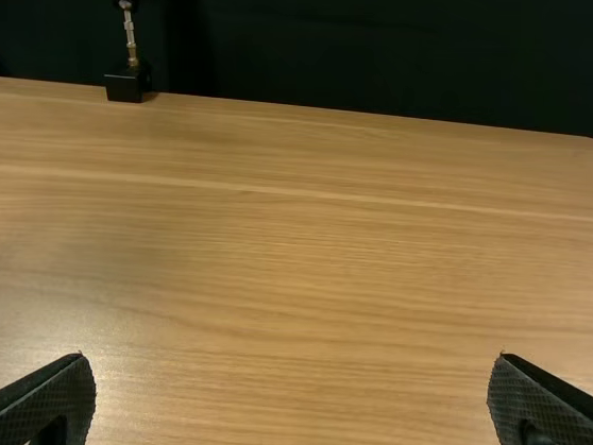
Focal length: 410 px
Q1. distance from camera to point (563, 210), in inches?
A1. Roughly 17.6 inches.

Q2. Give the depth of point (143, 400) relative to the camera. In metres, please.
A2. Roughly 0.228 metres.

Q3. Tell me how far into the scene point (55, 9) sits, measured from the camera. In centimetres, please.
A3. Roughly 66.0 centimetres.

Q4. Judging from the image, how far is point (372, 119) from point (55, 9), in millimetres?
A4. Roughly 543 millimetres.

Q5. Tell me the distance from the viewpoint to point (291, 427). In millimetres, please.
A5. Roughly 225 millimetres.

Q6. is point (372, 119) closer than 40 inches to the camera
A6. Yep.

